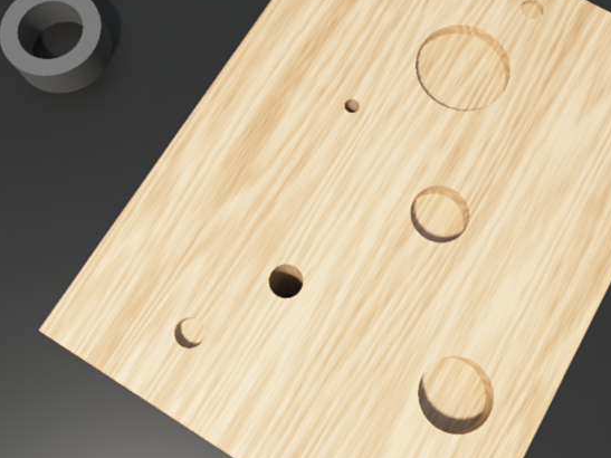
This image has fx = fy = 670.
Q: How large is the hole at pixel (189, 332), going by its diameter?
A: roughly 1.1 cm
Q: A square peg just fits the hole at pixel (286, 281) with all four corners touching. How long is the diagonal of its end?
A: roughly 1.3 cm
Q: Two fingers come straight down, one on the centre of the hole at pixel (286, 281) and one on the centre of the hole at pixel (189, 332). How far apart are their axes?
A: roughly 3.8 cm
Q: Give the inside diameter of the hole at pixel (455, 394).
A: roughly 2.6 cm
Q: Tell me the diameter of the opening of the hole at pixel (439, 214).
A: roughly 2.2 cm
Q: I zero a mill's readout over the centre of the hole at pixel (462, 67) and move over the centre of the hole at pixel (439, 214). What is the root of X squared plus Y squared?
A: roughly 6.1 cm
